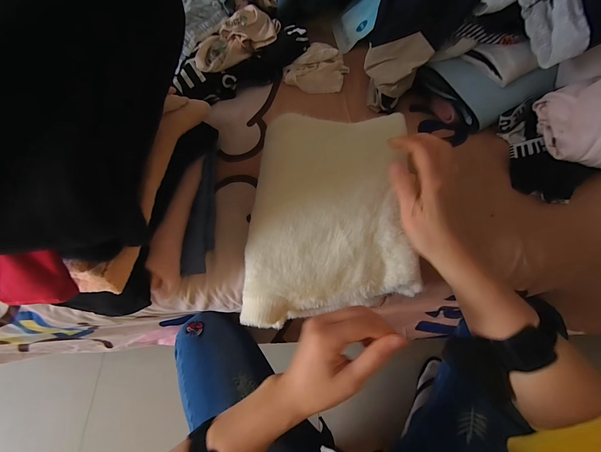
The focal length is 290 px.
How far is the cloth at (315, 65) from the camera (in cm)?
57.9
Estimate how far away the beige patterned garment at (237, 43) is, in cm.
58.2
